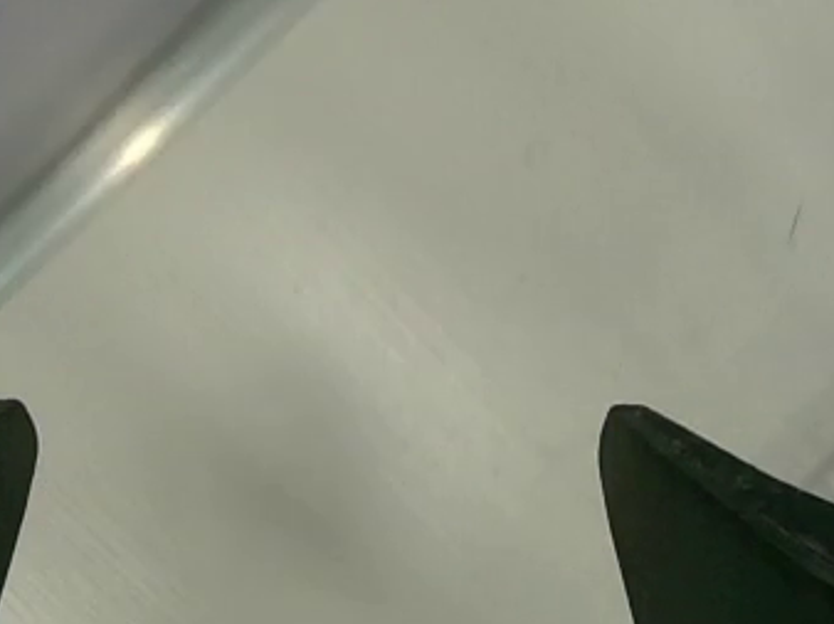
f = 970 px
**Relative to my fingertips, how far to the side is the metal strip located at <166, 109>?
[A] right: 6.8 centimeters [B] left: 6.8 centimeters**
B

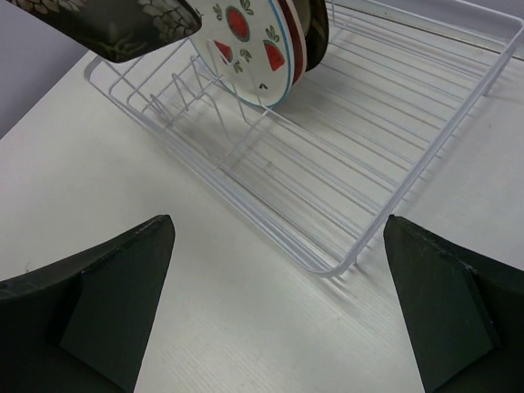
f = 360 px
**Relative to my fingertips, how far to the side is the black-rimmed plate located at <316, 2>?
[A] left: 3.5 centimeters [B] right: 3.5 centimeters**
B

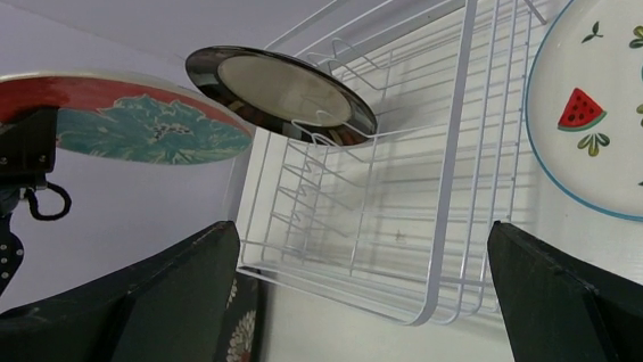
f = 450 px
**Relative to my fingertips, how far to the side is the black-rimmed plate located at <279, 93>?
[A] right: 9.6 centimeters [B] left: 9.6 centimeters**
B

